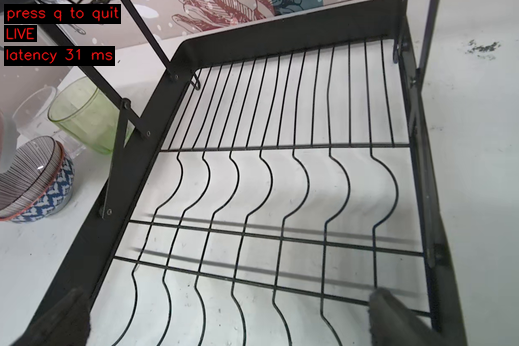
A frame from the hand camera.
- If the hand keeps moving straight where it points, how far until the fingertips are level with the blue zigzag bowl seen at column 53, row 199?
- About 23.3 centimetres
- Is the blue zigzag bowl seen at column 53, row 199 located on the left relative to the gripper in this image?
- Yes
